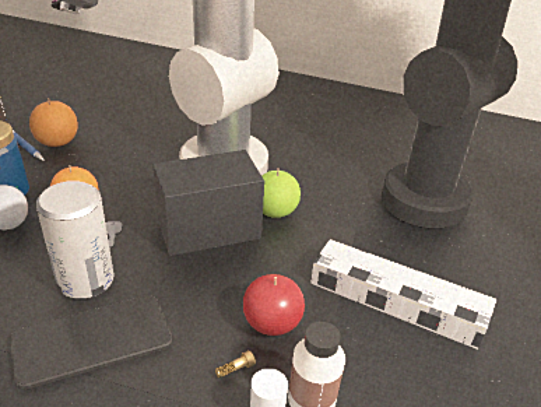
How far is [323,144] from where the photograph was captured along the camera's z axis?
3.049 feet

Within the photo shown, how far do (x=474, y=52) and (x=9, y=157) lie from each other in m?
0.572

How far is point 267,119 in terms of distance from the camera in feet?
3.235

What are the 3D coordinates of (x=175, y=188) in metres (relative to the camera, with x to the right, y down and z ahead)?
(-0.110, -0.017, 0.660)

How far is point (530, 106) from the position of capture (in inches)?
39.98

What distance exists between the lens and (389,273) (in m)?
0.648

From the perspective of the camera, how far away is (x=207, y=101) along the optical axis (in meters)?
0.727

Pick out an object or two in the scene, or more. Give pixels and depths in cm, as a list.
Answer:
- bolt (236, 364): 56.3 cm
- can (76, 238): 57.8 cm
- cylinder (267, 400): 48.8 cm
- bottle (316, 371): 49.3 cm

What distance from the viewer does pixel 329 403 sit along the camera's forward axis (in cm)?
52.3

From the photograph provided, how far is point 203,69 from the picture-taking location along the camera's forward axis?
705mm

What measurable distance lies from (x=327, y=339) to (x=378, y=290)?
6.27 inches

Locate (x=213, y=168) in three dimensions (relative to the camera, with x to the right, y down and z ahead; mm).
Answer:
(-70, -42, 696)

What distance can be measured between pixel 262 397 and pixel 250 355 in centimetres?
8.3

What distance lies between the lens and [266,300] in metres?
0.577

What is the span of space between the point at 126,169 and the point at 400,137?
440 mm
